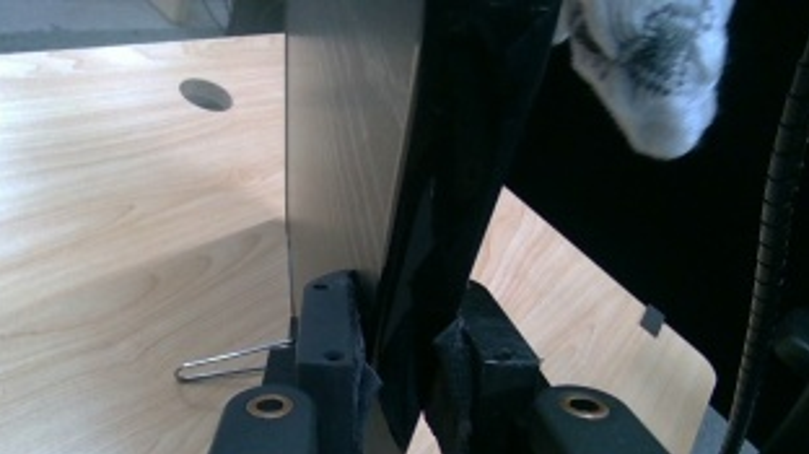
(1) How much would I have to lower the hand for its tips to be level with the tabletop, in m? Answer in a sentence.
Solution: The tips are 0.21 m up.
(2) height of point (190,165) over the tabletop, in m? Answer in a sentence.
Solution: Its height is 0.00 m.
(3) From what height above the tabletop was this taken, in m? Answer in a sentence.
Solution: The camera is at 0.28 m.
